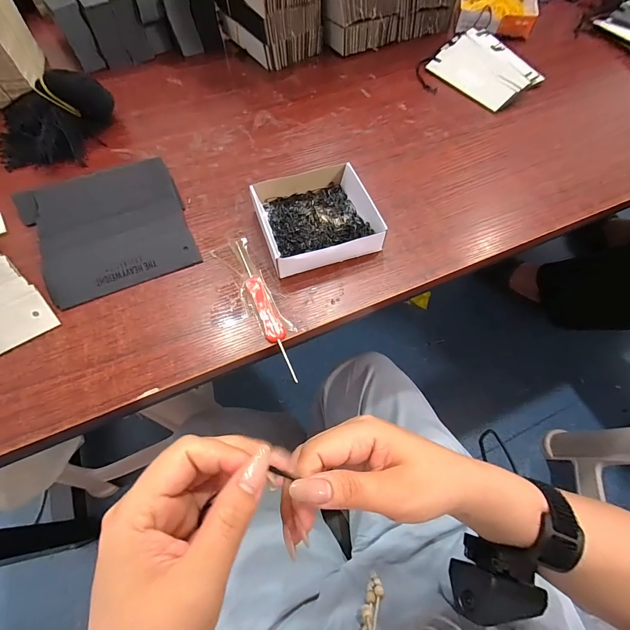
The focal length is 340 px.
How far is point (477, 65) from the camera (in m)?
0.447
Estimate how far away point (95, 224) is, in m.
0.315
